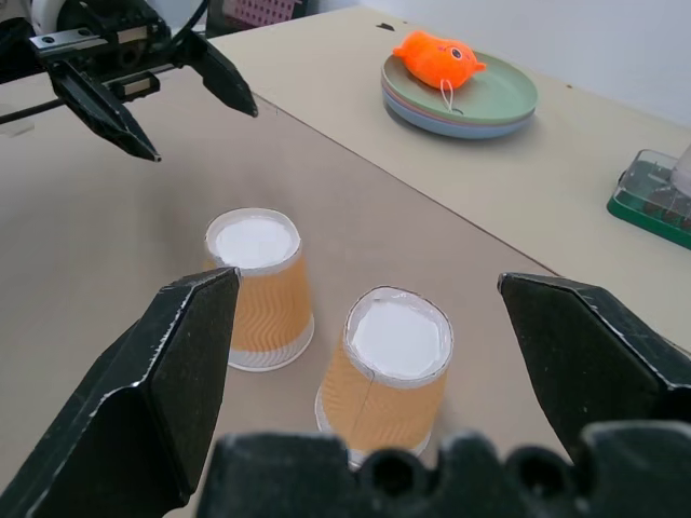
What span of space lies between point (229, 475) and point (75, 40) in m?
0.281

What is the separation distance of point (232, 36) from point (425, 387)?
2.212 feet

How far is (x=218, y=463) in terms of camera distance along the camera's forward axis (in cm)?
4.6

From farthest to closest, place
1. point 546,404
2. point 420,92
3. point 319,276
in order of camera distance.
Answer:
point 420,92 → point 319,276 → point 546,404

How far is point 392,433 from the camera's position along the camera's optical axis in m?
0.210

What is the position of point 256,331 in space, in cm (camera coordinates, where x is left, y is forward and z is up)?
(5.1, 25.1, -4.4)

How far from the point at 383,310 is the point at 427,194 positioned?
0.236 metres

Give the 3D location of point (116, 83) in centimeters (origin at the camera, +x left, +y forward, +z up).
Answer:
(14.3, 26.6, 10.9)

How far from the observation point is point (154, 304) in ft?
0.234

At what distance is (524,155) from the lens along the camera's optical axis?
48.2cm

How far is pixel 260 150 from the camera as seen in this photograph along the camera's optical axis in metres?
0.448

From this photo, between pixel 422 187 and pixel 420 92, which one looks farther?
pixel 420 92

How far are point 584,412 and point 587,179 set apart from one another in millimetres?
464

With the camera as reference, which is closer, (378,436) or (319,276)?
(378,436)

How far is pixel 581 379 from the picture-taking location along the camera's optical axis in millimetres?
72

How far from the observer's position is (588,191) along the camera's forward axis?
17.52 inches

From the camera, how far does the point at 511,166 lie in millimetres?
466

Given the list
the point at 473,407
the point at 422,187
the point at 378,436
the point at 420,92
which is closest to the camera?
the point at 378,436

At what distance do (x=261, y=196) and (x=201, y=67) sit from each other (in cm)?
12.2

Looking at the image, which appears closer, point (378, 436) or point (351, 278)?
point (378, 436)

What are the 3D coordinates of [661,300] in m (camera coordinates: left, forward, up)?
(-0.254, 0.341, -0.035)

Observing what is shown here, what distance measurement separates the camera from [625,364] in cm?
6.2

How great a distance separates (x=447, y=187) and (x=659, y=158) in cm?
23.9
